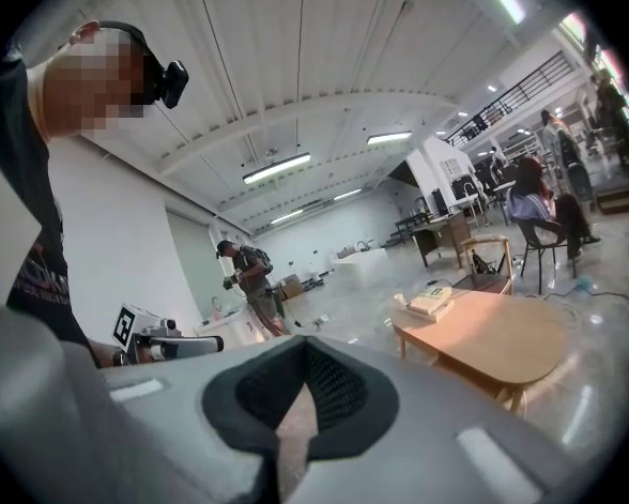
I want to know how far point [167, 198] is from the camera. Somewhere near 175.4cm.
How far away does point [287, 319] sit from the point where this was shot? I'd estimate 315.6cm.
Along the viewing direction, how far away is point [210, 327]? I'd say 145.5cm.
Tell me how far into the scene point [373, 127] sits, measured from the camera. It's about 279.2cm away.
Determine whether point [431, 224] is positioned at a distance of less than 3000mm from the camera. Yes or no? yes
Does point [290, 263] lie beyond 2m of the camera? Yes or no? yes
